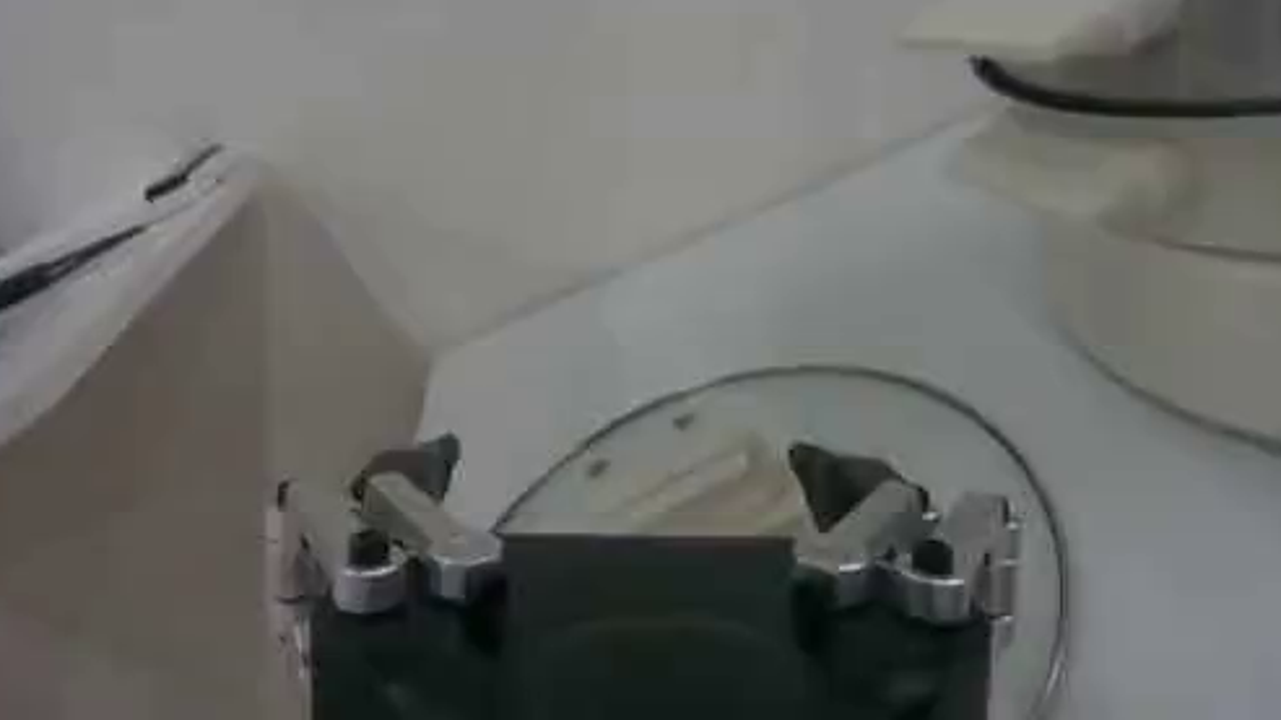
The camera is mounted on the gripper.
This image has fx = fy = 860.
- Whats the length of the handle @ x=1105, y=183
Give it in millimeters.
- around 84 mm
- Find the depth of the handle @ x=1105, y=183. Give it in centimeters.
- around 28.8 cm
